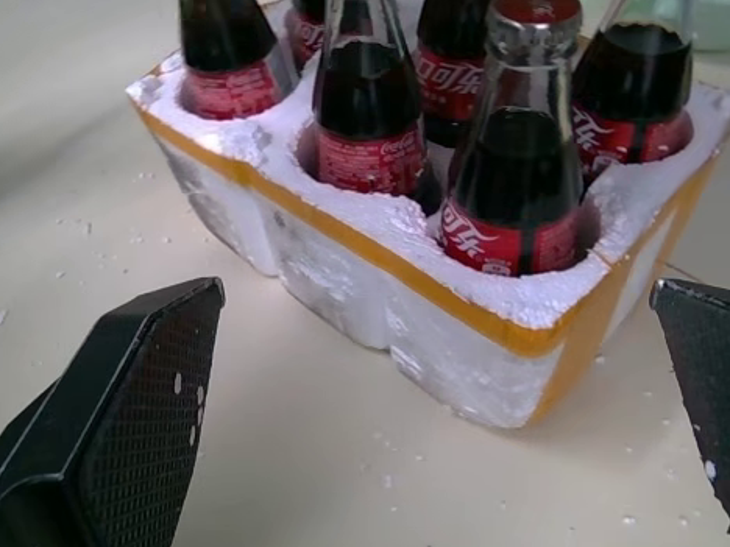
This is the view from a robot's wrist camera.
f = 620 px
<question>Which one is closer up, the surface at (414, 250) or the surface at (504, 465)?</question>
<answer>The surface at (414, 250)</answer>
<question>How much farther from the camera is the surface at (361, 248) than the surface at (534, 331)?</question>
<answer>3.7 cm</answer>
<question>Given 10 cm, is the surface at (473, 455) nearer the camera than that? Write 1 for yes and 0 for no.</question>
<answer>0</answer>
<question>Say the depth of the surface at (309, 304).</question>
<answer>31.4 cm</answer>
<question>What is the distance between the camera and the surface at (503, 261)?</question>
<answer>21.9 cm</answer>
